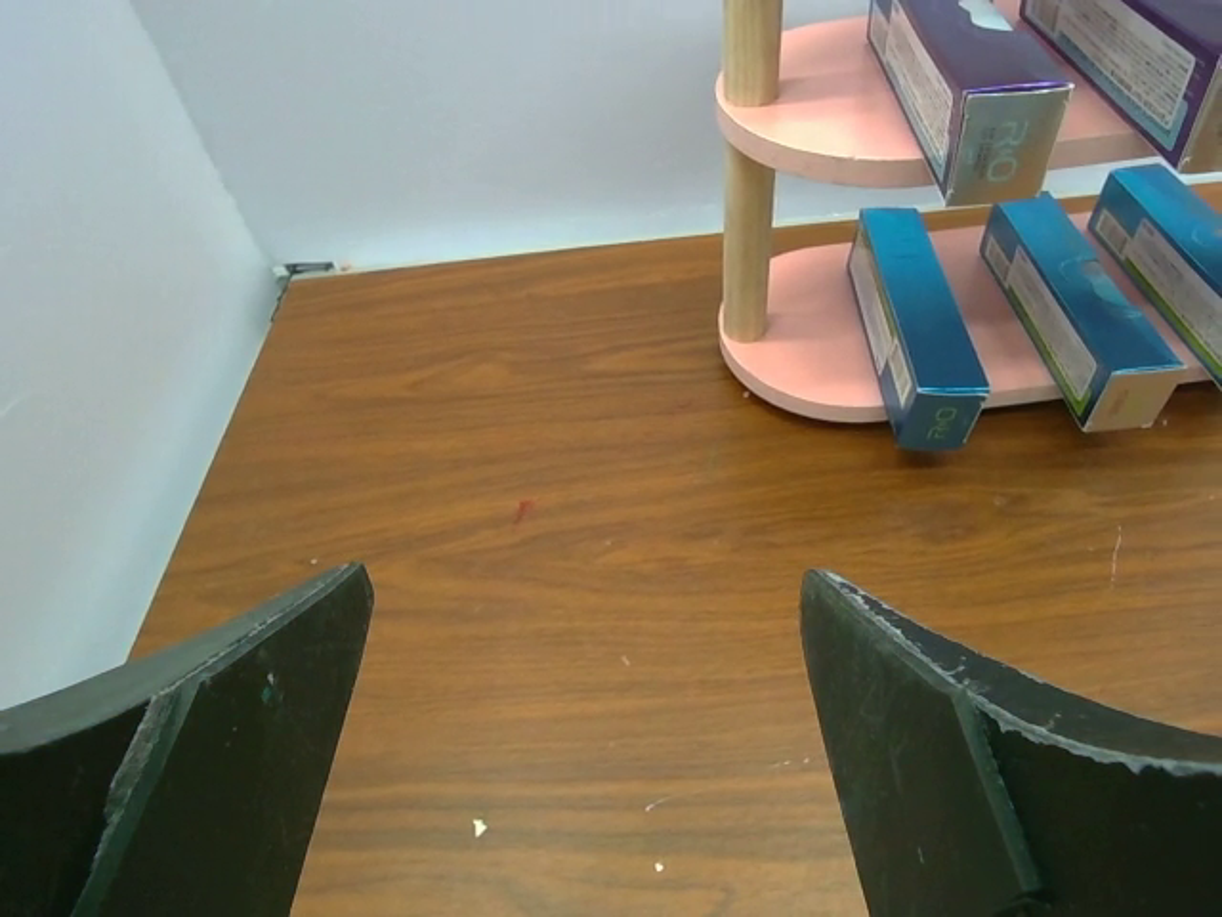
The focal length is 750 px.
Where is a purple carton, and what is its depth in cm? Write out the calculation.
Location: (982, 90)
Opposite edges: (908, 119), (1047, 52)
Apparent span = √((1047 − 908)² + (119 − 52)²) = 154 px
True span ≈ 6.2 cm
Depth = focal length × true span ÷ apparent span = 750 × 6.2 ÷ 154 = 30.2 cm
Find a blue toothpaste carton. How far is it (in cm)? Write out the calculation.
Location: (927, 363)
Opposite edges: (869, 342), (958, 312)
Apparent span = √((958 − 869)² + (342 − 312)²) = 94 px
True span ≈ 5.7 cm
Depth = focal length × true span ÷ apparent span = 750 × 5.7 ÷ 94 = 45.5 cm
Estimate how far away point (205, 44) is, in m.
0.57
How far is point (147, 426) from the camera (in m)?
0.53
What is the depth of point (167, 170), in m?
0.57
